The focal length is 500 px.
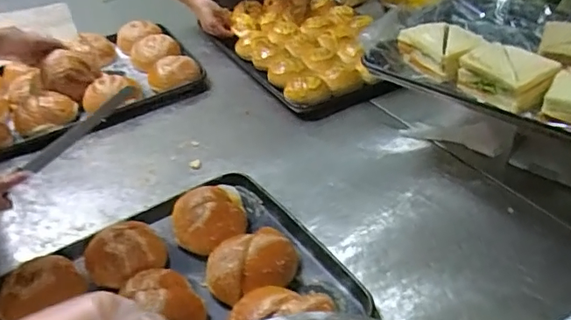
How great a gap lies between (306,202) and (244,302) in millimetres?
255

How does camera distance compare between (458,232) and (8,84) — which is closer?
(458,232)

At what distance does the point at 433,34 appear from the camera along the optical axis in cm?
88.2

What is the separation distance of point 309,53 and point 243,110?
23.4 centimetres

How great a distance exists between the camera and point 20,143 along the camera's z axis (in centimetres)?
107.6

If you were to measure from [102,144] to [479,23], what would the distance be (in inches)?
32.66

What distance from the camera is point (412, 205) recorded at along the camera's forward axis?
85.8 centimetres

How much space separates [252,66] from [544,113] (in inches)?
28.21

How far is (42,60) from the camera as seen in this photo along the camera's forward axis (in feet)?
3.782

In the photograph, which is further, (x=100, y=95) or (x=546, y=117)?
(x=100, y=95)

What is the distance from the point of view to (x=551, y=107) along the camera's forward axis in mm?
704

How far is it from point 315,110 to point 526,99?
1.516 ft

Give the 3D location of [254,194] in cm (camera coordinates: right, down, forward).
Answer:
(-5.7, 6.4, 91.9)

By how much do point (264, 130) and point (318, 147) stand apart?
14.4 centimetres

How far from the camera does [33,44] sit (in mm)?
1168

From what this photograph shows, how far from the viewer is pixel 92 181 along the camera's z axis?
3.302ft

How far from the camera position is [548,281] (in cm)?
70.3

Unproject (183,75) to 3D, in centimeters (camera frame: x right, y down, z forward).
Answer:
(-24.7, -20.5, 121.3)

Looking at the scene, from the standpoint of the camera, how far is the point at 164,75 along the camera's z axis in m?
1.227

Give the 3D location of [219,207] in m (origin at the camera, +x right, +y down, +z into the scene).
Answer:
(-0.109, 0.079, 0.823)

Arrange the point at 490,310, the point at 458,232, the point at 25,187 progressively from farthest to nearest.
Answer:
the point at 25,187
the point at 458,232
the point at 490,310

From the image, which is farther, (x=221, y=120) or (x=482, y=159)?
(x=221, y=120)

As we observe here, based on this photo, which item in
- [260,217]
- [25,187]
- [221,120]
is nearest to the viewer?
[260,217]
